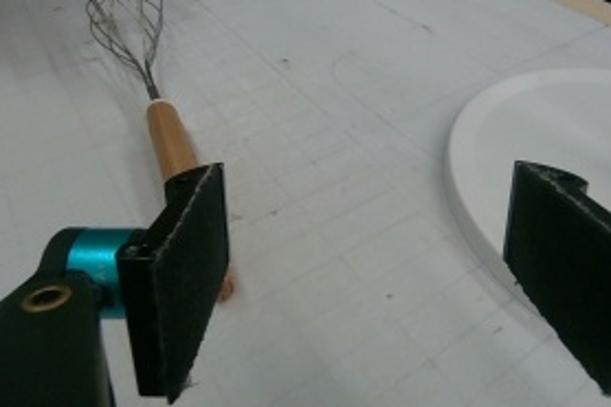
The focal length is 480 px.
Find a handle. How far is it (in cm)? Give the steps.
Pixel: (165, 124)
Edge pixels: (153, 142), (186, 131)
Span in the image = √((186 − 153)² + (142 − 131)²) = 35 px
Physical span ≈ 1.7 cm
Depth = focal length × physical span / span in the image = 480 × 1.7 / 35 = 23.3 cm
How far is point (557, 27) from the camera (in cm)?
37.1
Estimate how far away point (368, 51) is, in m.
0.346
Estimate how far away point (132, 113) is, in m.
0.292
